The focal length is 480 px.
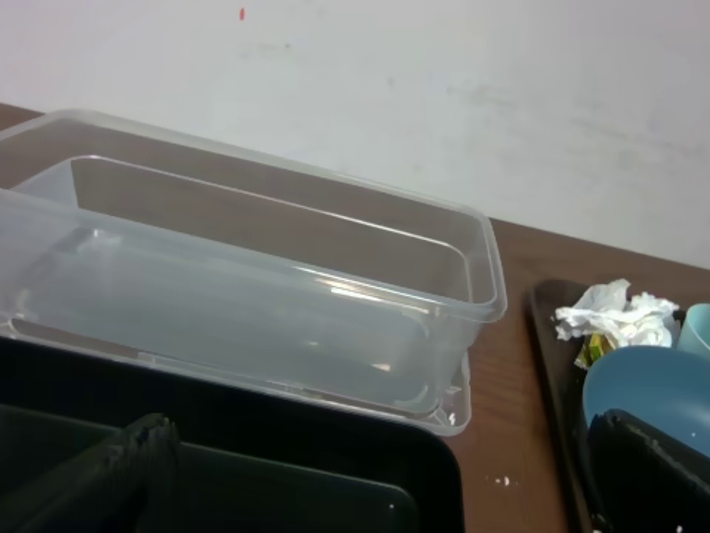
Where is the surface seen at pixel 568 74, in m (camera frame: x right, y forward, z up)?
(0.239, 0.522, 0.214)

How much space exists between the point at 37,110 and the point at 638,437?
28.57 inches

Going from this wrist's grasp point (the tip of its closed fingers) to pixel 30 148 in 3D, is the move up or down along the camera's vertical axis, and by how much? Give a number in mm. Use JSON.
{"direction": "up", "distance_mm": 110}

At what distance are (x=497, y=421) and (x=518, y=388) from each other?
0.141 feet

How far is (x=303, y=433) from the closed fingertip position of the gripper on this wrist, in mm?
178

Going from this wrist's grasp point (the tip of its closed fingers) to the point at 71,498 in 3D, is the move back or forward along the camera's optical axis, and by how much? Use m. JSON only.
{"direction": "back", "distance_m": 0.025}

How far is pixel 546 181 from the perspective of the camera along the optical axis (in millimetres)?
587

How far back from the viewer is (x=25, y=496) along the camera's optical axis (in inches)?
2.61

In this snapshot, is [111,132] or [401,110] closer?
[111,132]

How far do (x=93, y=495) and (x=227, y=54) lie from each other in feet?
1.83

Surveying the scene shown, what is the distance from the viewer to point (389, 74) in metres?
0.54

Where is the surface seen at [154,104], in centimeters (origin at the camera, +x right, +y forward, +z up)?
(-24.0, 59.0, 19.5)

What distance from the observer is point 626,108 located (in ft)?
1.75

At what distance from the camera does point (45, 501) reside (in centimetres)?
6.6

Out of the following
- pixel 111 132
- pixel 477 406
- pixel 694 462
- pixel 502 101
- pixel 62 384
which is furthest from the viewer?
pixel 502 101

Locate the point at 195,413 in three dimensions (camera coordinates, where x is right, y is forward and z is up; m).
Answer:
(-0.085, 0.263, -0.080)

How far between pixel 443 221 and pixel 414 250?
0.04m

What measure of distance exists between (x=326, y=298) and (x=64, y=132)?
0.23 m

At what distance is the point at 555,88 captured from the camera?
20.87 inches

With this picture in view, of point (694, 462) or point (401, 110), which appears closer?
point (694, 462)

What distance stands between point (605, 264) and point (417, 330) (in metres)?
0.41

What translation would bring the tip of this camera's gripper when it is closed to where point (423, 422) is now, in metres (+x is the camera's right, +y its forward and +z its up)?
(0.039, 0.205, -0.064)

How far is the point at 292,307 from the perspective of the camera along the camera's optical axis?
0.929 ft

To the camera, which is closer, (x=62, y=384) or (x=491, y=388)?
(x=62, y=384)

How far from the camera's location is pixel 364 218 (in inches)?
15.50

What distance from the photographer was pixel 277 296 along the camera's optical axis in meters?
0.28

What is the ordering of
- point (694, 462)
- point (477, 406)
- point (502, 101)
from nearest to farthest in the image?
point (694, 462), point (477, 406), point (502, 101)
